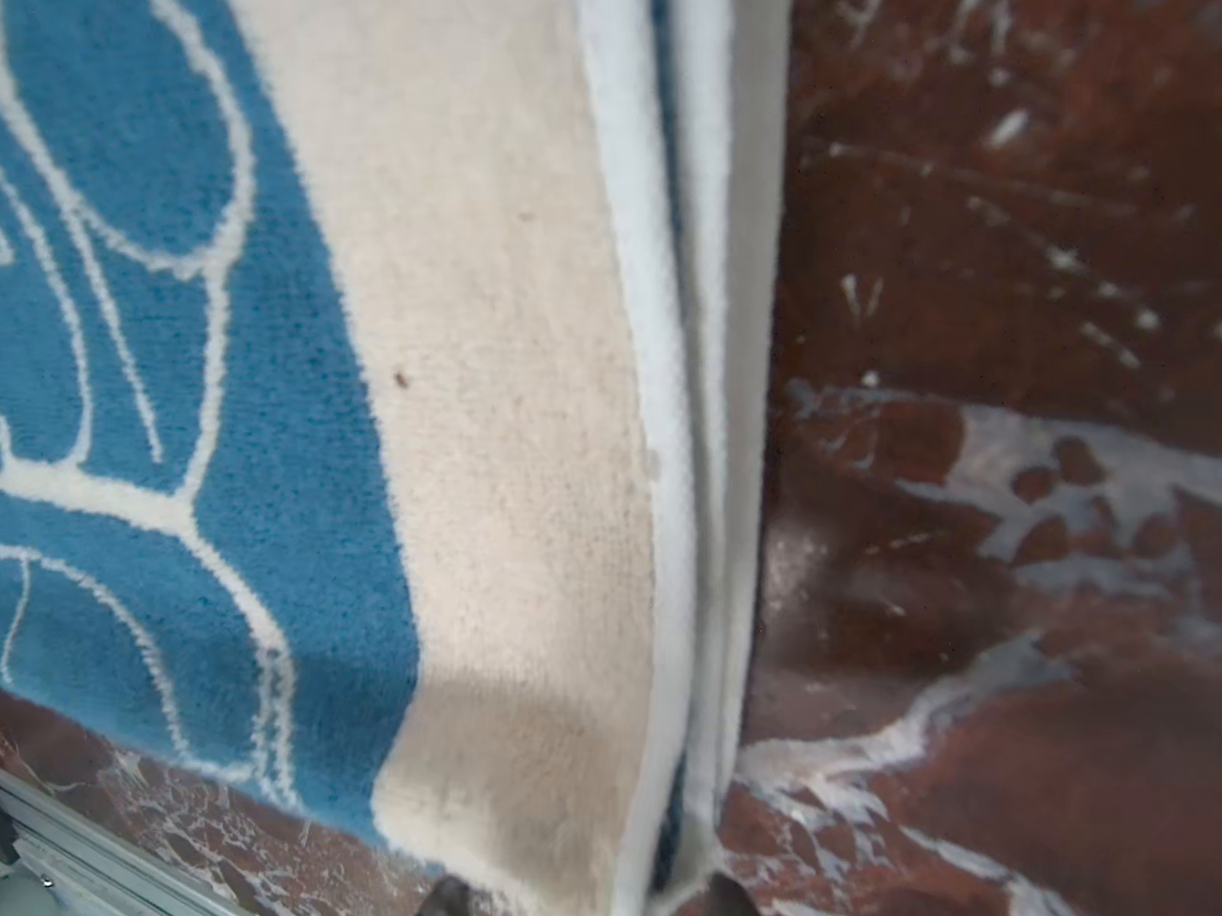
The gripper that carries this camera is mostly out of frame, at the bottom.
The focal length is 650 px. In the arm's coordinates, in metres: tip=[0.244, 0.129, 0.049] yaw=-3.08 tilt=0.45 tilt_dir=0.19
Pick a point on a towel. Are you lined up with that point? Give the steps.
Towel: at (231, 298)
Going straight down, the gripper lands at: (608, 829)
Offset right in the picture ~ -0.065 m
Offset up in the picture ~ 0.072 m
Picture right, in the arm's axes = (cos(yaw), sin(yaw)) = (cos(-3.08), sin(-3.08)) = (-0.998, -0.062)
Picture up, in the arm's axes = (-sin(yaw), cos(yaw)) = (0.062, -0.998)
Move = offset right * picture right + offset up * picture up = -0.065 * (-0.998, -0.062) + 0.072 * (0.062, -0.998) = (0.069, -0.068) m
Goal = tip + move = (0.244, 0.129) + (0.069, -0.068) = (0.313, 0.061) m
Distance to move = sqrt(0.069**2 + (-0.068)**2) = 0.097 m
Lined up (within 0.02 m)? 0.097 >= 0.02, so no
